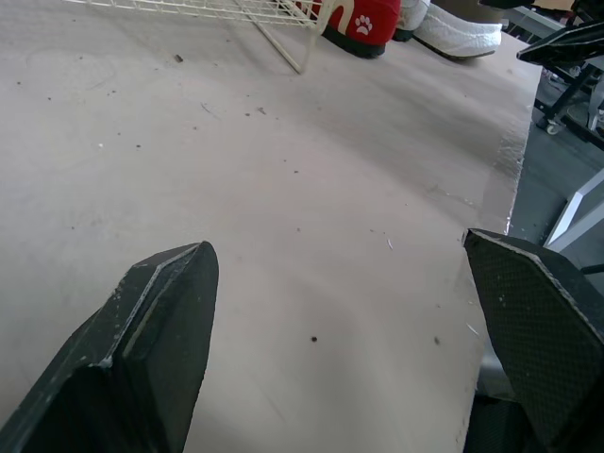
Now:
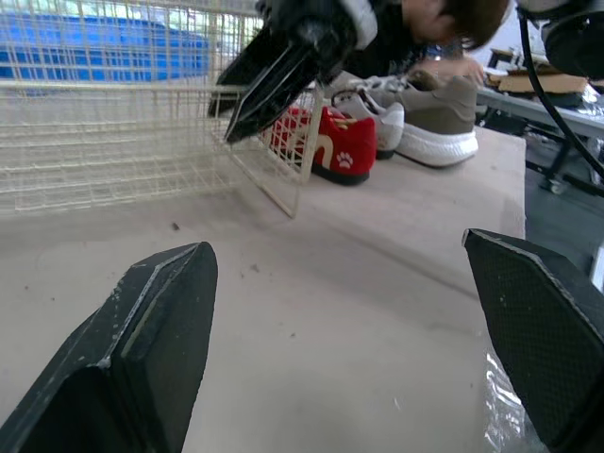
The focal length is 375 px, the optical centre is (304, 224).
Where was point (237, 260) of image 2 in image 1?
[243, 100]
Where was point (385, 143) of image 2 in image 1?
[406, 22]
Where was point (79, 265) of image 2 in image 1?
[73, 72]
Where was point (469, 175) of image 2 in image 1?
[484, 73]
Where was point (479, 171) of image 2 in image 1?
[495, 72]
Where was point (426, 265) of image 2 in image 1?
[431, 141]
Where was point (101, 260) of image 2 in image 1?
[97, 72]
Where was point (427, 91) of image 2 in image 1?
out of view
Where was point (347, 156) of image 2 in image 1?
[367, 20]
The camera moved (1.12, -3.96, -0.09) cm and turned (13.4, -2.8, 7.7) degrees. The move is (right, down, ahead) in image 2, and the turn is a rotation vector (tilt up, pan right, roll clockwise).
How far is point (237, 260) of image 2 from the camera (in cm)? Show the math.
Match in image 1: (243, 100)
Lens distortion: small
With the camera's turn undone = (243, 100) rotated by (-13.4, 2.8, -7.7) degrees = (255, 200)
Parallax in y = 200 - 260 = -60 px
Pixels from centre = 200 - 224 = -24 px
Depth = (focal length * move down - pixels from centre * move ahead) / parallax = (375 * (-3.96) - (-24) * (-0.09)) / (-60) = (-1485 - 2.16) / (-60) = -1487.16 / (-60) = 24.8 cm
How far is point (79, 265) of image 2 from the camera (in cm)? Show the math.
Match in image 1: (73, 72)
Lens distortion: small
With the camera's turn undone = (73, 72) rotated by (-13.4, 2.8, -7.7) degrees = (98, 197)
Parallax in y = 197 - 265 = -68 px
Pixels from centre = 197 - 224 = -27 px
Depth = (focal length * move down - pixels from centre * move ahead) / parallax = (375 * (-3.96) - (-27) * (-0.09)) / (-68) = (-1485 - 2.43) / (-68) = -1487.43 / (-68) = 21.9 cm
